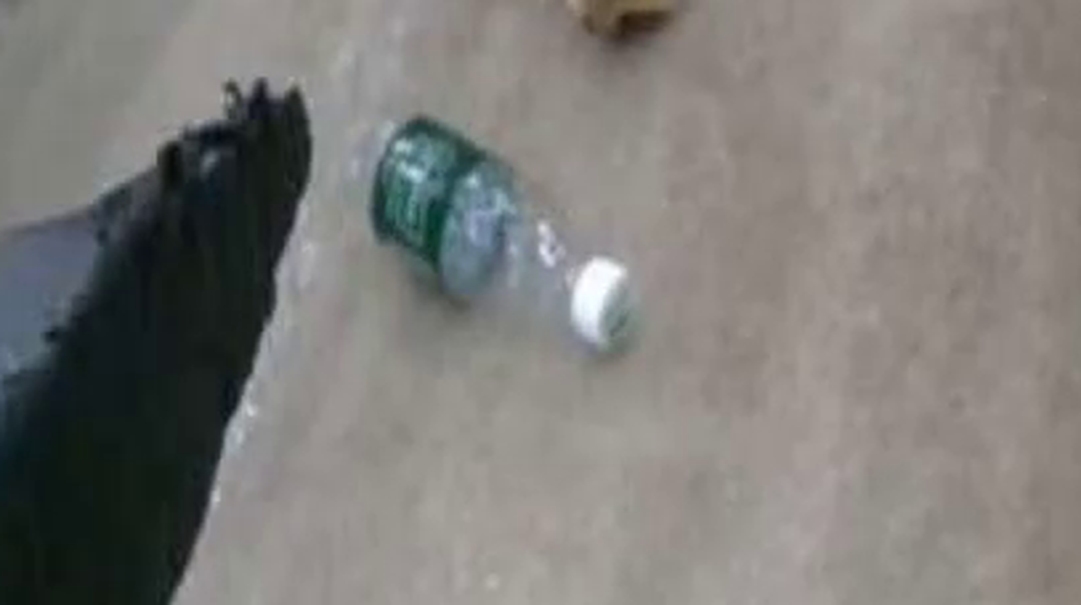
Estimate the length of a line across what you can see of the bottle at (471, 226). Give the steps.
Physical size: about 15.2 cm
Edges: (382, 148), (612, 349)
Size in the image = sqrt((612 - 382)^2 + (349 - 148)^2) = 305 px
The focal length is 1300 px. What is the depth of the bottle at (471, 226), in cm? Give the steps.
Depth = focal length * physical size / size in the image = 1300 * 15.2 / 305 = 64.8 cm
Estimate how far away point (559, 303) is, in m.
0.698
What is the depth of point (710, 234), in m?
0.699
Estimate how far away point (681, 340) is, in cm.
66.7
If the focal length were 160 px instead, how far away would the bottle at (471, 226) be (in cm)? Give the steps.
Depth = focal length * physical size / size in the image = 160 * 15.2 / 305 = 8.0 cm
